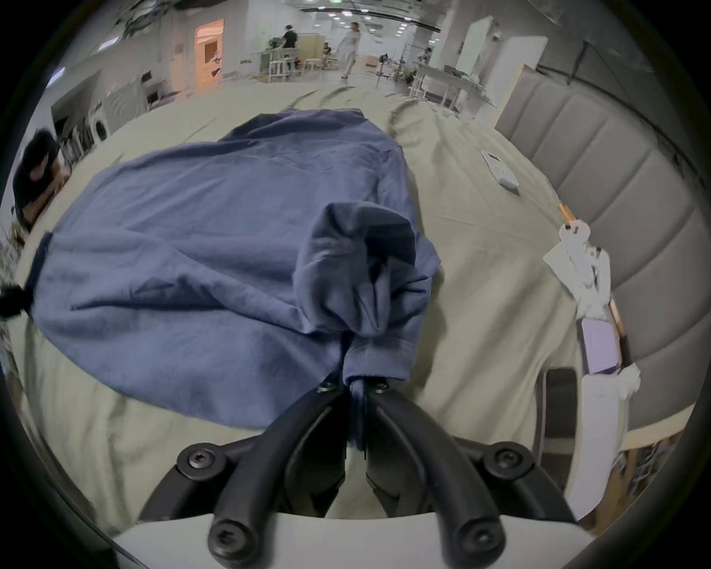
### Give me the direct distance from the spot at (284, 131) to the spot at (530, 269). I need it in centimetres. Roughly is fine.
35 cm

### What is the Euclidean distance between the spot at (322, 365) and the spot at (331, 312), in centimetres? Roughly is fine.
3 cm

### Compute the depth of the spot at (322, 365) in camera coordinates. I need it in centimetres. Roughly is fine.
11 cm

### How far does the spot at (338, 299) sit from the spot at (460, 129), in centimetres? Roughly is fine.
61 cm

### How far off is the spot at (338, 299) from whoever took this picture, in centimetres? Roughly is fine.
10 cm

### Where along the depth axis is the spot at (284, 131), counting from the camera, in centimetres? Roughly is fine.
22 cm

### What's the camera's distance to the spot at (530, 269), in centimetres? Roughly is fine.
18 cm

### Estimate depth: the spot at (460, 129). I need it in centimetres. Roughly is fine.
42 cm

